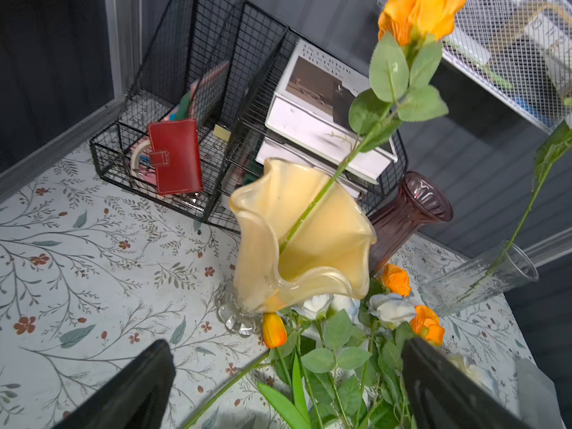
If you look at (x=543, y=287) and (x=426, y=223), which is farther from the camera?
(x=543, y=287)

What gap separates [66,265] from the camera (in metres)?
0.313

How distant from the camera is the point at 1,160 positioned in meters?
0.381

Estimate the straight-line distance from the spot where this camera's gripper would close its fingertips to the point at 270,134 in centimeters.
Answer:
25.6

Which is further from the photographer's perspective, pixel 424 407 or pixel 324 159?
pixel 324 159

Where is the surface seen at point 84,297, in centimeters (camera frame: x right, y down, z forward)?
(-25.4, 9.9, 30.3)

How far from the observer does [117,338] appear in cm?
29.3

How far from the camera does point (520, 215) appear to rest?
25.65 inches

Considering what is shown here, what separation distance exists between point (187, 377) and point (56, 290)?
0.623ft

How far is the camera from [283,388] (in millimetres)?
339

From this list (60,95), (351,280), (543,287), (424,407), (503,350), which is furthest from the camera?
(543,287)

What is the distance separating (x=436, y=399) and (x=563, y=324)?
0.886 metres

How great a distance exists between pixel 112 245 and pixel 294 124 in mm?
308

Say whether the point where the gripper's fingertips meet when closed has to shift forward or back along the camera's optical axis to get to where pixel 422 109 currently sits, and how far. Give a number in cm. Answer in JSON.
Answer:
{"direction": "forward", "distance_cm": 12.3}

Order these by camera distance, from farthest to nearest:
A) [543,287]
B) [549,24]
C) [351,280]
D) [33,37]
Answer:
[543,287] > [33,37] > [549,24] > [351,280]

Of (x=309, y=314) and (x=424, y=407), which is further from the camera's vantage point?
(x=309, y=314)

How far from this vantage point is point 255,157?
364mm

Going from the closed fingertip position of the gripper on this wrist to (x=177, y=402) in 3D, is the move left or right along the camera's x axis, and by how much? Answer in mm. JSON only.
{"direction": "left", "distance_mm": 128}

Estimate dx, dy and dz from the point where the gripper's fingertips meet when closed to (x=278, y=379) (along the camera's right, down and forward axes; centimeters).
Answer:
(-1.0, 17.0, 24.8)

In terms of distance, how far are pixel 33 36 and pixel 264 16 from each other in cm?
37.0

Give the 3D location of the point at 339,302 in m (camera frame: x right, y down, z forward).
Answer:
(0.089, 0.136, 0.398)

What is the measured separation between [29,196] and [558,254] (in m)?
1.178

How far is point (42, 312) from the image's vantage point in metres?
0.278

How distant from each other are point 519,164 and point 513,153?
1.44 inches

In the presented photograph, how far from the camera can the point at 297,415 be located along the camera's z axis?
30.7 centimetres

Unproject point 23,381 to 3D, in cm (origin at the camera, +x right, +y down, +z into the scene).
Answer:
(-26.7, 15.9, 24.3)

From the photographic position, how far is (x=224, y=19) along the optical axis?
18.86 inches
